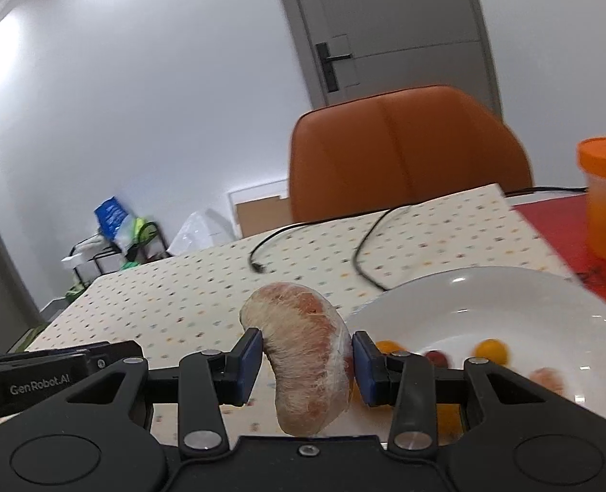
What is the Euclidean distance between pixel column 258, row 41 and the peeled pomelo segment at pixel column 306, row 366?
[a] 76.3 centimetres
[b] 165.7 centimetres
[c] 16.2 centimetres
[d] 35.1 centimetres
[b]
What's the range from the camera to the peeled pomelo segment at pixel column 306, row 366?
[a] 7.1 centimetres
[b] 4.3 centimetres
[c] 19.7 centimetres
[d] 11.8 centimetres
[d]
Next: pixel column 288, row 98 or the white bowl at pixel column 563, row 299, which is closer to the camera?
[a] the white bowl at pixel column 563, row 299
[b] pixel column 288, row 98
[a]
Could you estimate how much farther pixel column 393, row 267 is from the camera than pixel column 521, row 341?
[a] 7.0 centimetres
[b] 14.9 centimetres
[b]
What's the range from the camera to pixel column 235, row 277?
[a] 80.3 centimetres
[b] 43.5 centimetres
[b]
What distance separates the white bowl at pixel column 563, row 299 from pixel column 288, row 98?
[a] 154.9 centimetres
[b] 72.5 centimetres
[a]
